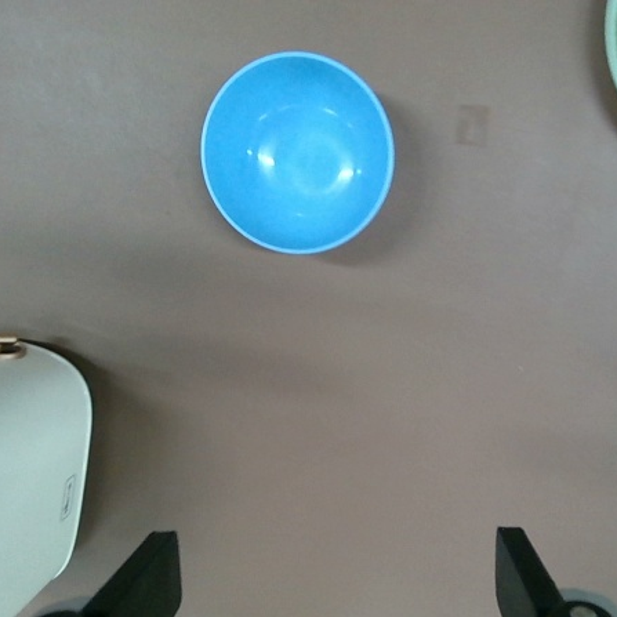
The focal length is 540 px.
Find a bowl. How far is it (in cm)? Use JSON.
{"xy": [297, 144], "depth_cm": 41.1}
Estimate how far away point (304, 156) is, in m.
0.414
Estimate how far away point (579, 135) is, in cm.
41.2
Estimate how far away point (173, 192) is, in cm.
43.4
